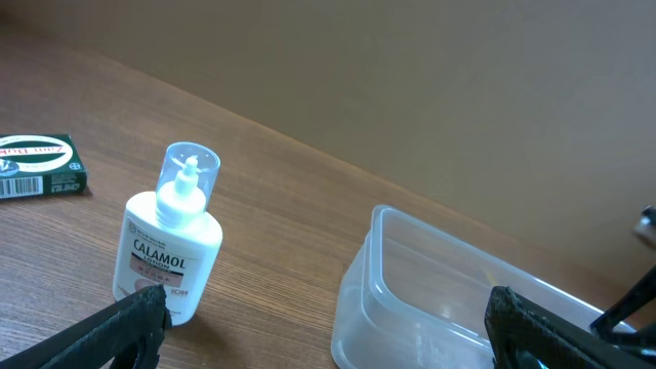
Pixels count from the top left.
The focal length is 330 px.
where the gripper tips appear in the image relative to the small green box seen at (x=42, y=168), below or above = Below.
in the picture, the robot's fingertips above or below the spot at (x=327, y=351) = Above.
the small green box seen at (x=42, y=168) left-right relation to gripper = Left.
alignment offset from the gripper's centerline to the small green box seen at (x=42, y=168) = Left by 0.240 meters and down by 0.037 meters.
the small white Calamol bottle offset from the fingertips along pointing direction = 0.090 meters.
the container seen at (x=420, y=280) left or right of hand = Right.
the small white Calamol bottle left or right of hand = Left.
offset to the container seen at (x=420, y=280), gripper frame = Right by 0.101 meters, down by 0.184 meters and forward by 0.213 meters.
